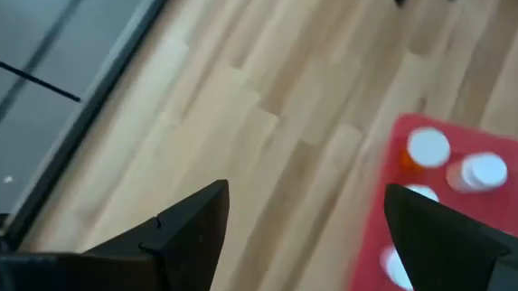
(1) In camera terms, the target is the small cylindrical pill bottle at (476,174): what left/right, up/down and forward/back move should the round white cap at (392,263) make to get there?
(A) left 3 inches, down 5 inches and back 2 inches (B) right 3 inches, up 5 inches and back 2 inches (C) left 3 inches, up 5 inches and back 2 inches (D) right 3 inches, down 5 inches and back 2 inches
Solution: (B)
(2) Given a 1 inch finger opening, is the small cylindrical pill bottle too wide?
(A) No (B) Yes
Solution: (B)
